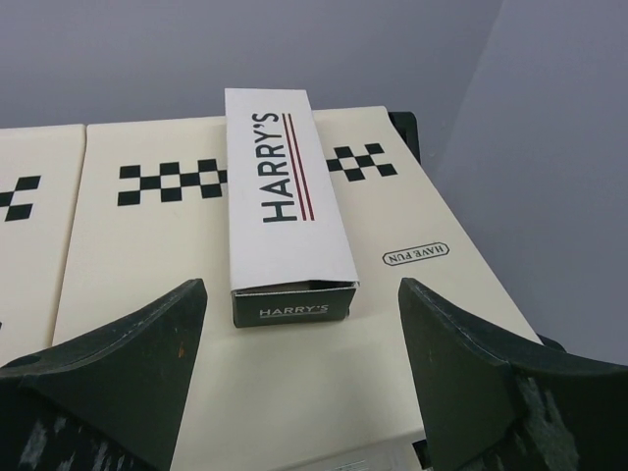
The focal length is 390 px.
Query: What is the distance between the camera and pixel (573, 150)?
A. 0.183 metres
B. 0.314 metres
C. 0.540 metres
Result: B. 0.314 metres
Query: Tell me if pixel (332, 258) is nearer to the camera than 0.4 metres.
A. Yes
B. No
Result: A. Yes
